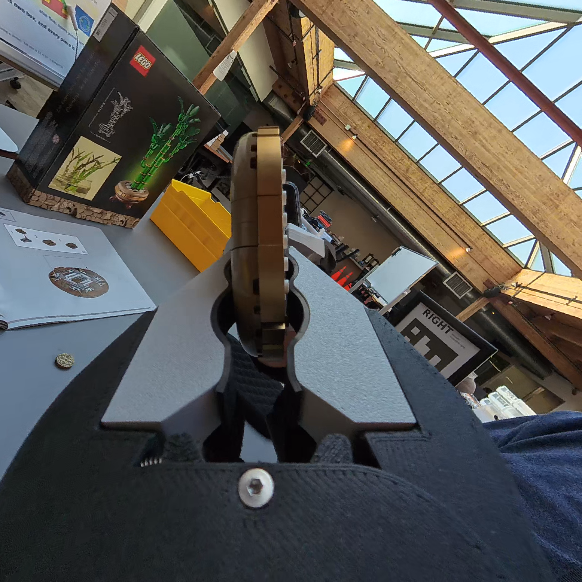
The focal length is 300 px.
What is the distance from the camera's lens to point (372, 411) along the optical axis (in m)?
0.07

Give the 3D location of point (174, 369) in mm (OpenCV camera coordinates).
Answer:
(-30, 19, 74)

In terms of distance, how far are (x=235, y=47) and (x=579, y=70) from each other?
5.40m

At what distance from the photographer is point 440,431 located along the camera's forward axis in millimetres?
67

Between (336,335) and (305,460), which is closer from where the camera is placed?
(336,335)

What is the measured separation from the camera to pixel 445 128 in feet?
13.26

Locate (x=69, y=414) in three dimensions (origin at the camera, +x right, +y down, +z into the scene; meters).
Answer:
(-0.049, 0.027, 0.063)

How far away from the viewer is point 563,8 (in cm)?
475.8

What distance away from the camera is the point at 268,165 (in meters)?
0.10

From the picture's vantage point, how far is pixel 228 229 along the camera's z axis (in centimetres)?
81.1

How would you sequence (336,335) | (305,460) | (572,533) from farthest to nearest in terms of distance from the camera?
(305,460) > (572,533) > (336,335)

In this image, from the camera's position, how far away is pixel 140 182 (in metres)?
0.47

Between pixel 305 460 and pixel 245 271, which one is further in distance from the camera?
pixel 305 460

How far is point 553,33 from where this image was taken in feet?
16.46

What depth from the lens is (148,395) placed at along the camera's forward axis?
0.223 feet

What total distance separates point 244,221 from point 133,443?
68 mm

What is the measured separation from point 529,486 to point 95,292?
1.591 ft

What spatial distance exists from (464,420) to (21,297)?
1.189ft

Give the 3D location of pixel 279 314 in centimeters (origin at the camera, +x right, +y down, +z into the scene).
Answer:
(-0.5, 0.7, 10.2)

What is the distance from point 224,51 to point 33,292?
5.10 metres

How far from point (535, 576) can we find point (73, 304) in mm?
388

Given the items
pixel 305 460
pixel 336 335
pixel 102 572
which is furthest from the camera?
pixel 305 460

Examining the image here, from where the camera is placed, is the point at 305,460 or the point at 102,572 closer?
the point at 102,572
